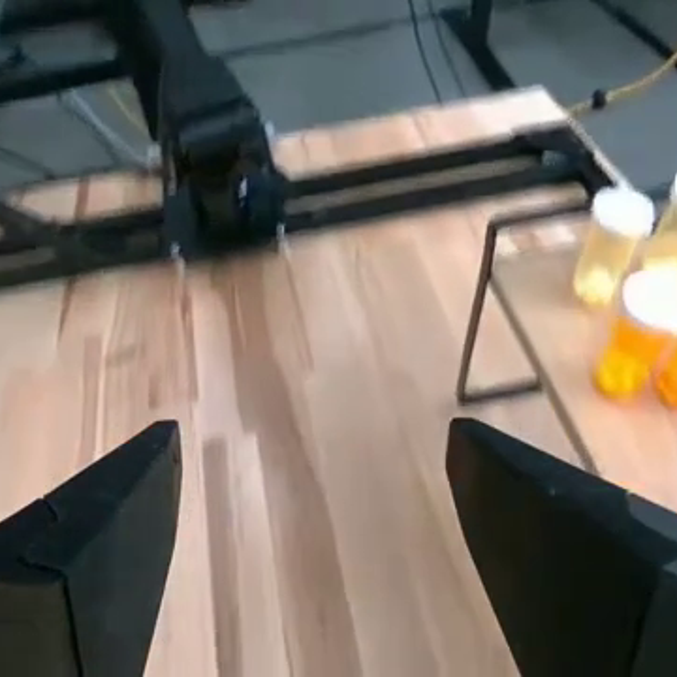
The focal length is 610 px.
Q: Relative to the claw's center line in the wrist camera, how far up or down is the yellow bottle located at <623, 209>?
A: up: 1.1 centimeters
Q: sideways offset the yellow bottle located at <623, 209> vs gripper
A: right: 16.1 centimeters
Q: How far should I advance the hand so its fingertips are level with the yellow bottle located at <623, 209>?
A: 20.2 centimeters
